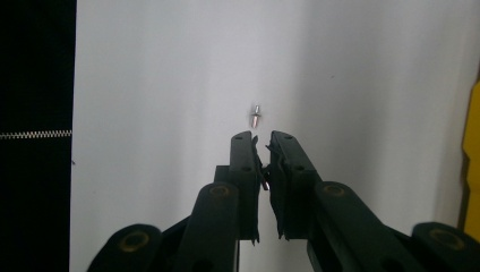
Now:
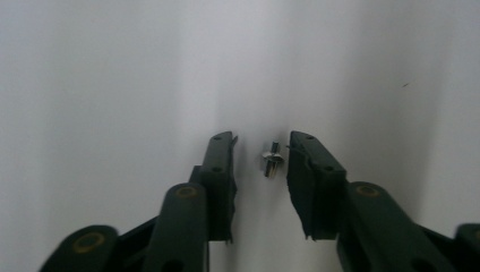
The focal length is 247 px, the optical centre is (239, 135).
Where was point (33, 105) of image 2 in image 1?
[118, 79]
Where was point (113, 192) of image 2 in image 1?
[161, 132]
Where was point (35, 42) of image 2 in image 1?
[123, 43]
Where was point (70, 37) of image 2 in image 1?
[143, 41]
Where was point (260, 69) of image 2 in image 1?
[250, 62]
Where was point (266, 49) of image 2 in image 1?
[254, 51]
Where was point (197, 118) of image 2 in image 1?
[213, 89]
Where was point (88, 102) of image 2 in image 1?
[150, 78]
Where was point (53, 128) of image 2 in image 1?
[128, 93]
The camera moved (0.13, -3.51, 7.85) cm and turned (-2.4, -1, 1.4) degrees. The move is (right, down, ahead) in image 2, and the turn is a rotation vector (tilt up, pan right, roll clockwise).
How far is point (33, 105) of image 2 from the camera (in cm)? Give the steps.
Match in image 1: (118, 79)
Lens distortion: small
With the camera's turn undone = (118, 79) rotated by (2.4, 1, -1.4) degrees = (121, 71)
Shift in x = 121 - 33 = 88 px
Pixels from centre = 121 - 239 = -118 px
Depth = (focal length * move right - pixels from centre * move ahead) / shift = (247 * 0.13 - (-118) * 7.85) / 88 = (32.11 - (-926.3)) / 88 = 958.41 / 88 = 10.9 cm
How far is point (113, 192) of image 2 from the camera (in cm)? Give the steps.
Match in image 1: (161, 132)
Lens distortion: small
With the camera's turn undone = (161, 132) rotated by (2.4, 1, -1.4) degrees = (165, 124)
Shift in y = 124 - 192 = -68 px
Pixels from centre = 124 - 135 = -11 px
Depth = (focal length * move down - pixels from centre * move ahead) / shift = (247 * (-3.51) - (-11) * 7.85) / (-68) = (-866.97 - (-86.35)) / (-68) = -780.62 / (-68) = 11.5 cm
